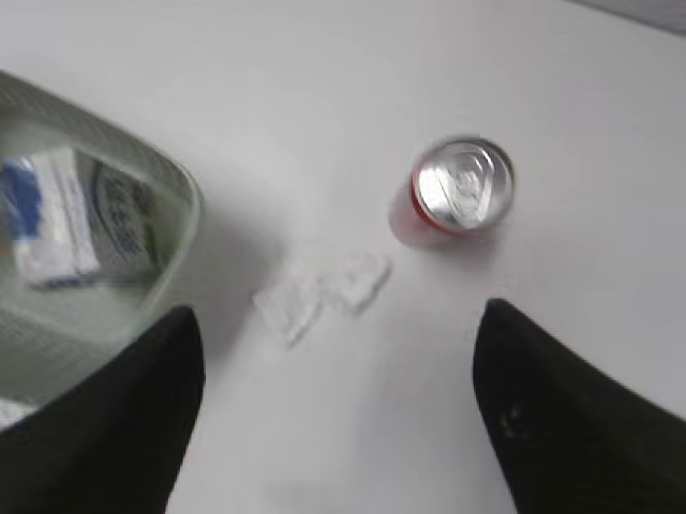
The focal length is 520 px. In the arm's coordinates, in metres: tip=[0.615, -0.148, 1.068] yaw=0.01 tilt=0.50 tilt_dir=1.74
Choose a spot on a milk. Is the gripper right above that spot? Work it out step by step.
Milk: at (75, 221)
Spot straight below the gripper: (365, 295)
Gap right in the picture ≈ -0.163 m
Gap up in the picture ≈ 0.048 m
Picture right, in the arm's axes = (cos(yaw), sin(yaw)) = (cos(0.01), sin(0.01)) = (1.000, 0.010)
Picture up, in the arm's axes = (-sin(yaw), cos(yaw)) = (-0.010, 1.000)
Move = gap right × picture right + gap up × picture up = -0.163 × (1.000, 0.010) + 0.048 × (-0.010, 1.000) = (-0.163, 0.046) m
Goal = tip + move = (0.615, -0.148) + (-0.163, 0.046) = (0.452, -0.102) m
Distance to move = √((-0.163)² + 0.046²) = 0.169 m
Lined up (within 0.02 m)? 0.169 ≥ 0.02, so no
